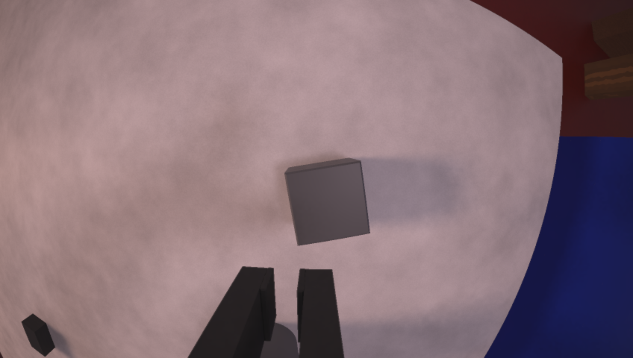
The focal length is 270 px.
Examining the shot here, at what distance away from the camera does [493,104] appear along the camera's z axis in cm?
18.8

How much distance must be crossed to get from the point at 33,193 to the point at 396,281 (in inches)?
15.15

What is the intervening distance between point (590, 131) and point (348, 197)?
7.368 feet

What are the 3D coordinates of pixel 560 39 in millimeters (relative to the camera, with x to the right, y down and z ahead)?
(1669, -950, 1104)

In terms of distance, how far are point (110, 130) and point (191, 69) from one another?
9.0 centimetres

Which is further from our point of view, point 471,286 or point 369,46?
point 471,286

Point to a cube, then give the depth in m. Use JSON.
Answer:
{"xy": [328, 201], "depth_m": 0.148}

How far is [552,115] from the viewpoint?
0.192 meters

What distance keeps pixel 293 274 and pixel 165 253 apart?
0.354ft

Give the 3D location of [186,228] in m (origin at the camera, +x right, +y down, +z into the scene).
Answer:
(-0.101, 0.039, 0.189)

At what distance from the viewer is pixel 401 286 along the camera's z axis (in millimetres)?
203

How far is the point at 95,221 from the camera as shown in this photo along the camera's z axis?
18.5 centimetres

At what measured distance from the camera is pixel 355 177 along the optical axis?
14.7 centimetres

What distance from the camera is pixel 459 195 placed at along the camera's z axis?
196 mm

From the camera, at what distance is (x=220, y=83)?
0.583 ft

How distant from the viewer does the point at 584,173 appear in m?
0.376

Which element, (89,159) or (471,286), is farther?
(471,286)
